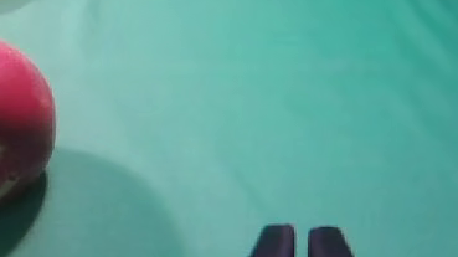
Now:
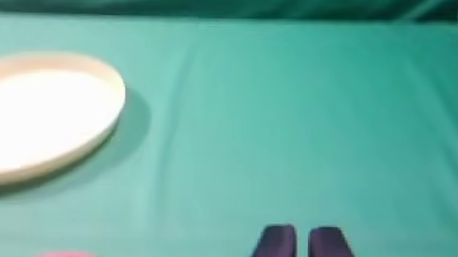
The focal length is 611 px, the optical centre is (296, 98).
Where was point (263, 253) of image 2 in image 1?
on the gripper
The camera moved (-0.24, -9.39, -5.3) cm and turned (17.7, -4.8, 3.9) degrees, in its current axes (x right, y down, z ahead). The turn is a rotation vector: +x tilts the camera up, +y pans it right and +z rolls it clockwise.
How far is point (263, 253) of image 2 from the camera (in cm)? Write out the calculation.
Same point in image 1: it moves with the camera, so can't triangulate
Depth ≈ 10.3 cm
